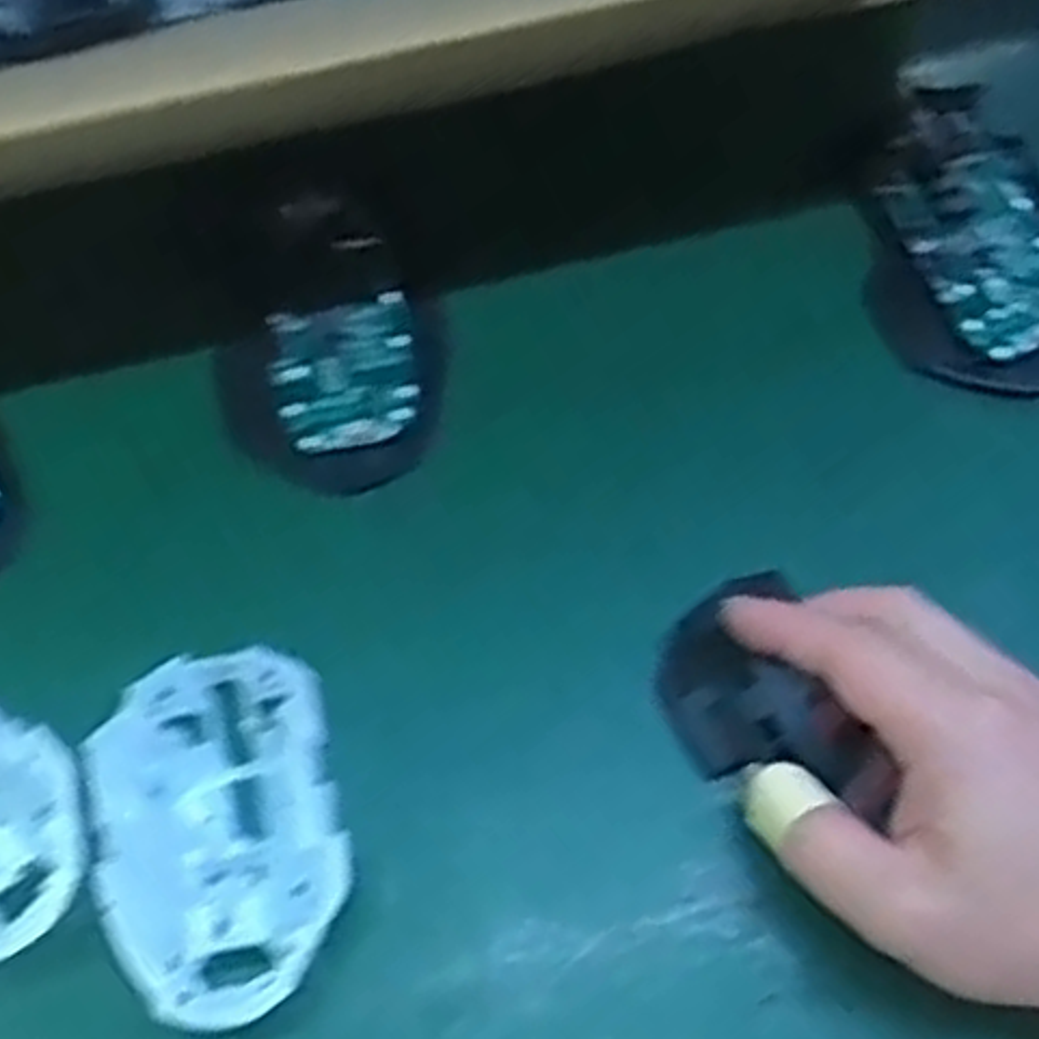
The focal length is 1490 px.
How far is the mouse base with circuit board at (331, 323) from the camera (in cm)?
50.6
